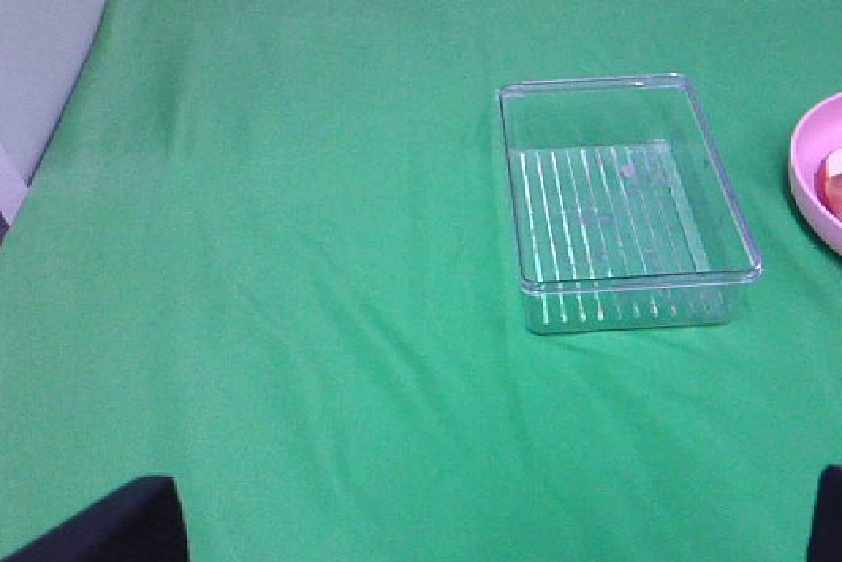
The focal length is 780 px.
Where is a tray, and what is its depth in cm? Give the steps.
Location: (627, 299)
Endpoints: (512, 215), (731, 190)
Apparent span = √((731 − 512)² + (215 − 190)²) = 220 px
Actual span ≈ 14.1 cm
Distance from the camera = focal length × actual span ÷ apparent span = 780 × 14.1 ÷ 220 = 50.0 cm
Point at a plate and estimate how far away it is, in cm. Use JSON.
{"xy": [811, 198], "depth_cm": 49.2}
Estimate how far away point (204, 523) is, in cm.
38.5
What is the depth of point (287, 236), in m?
0.512
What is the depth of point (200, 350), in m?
0.453
